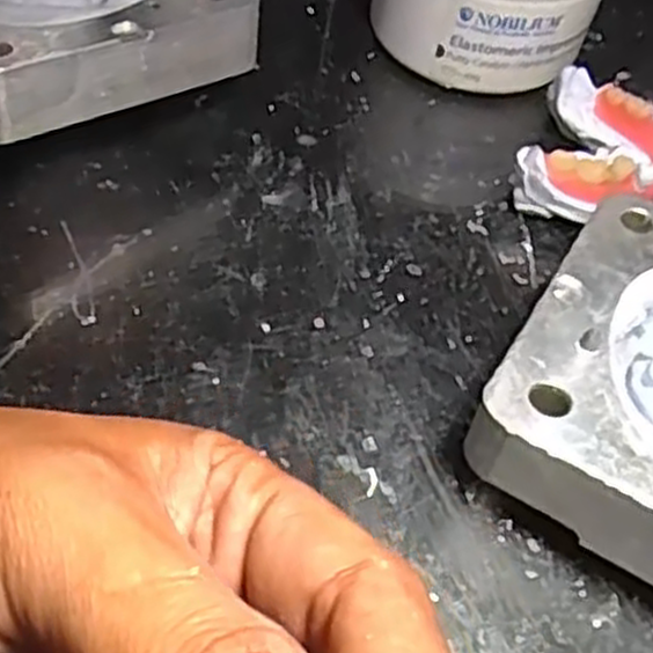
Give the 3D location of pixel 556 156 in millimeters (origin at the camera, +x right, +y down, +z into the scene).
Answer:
(78, -58, 313)

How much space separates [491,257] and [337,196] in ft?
0.189

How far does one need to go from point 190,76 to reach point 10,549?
221 millimetres

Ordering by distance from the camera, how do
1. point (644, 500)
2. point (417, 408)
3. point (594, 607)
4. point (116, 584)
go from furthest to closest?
point (417, 408) > point (594, 607) > point (644, 500) > point (116, 584)

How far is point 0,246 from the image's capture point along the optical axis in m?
0.290

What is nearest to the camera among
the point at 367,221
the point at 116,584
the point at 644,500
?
the point at 116,584

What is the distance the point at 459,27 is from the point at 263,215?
107 mm

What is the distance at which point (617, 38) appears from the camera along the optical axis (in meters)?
0.409

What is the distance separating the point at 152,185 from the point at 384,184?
0.085m

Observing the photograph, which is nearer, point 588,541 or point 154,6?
point 588,541

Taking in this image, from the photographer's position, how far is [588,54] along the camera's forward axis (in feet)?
1.301

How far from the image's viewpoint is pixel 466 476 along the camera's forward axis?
263 millimetres

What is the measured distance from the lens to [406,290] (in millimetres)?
301

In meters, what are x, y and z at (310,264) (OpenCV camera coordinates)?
(-0.005, -0.021, 0.303)

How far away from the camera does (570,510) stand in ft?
0.784

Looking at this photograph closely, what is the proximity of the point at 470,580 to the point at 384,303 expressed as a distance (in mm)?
92

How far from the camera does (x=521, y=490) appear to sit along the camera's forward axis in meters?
0.243

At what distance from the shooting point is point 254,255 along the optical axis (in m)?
0.302

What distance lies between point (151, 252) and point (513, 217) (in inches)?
5.15

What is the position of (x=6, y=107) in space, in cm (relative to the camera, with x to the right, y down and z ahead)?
(-9.5, -6.5, 25.7)

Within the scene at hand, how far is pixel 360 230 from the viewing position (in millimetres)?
313

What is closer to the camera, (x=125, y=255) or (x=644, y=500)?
(x=644, y=500)

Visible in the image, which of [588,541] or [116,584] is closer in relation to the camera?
[116,584]
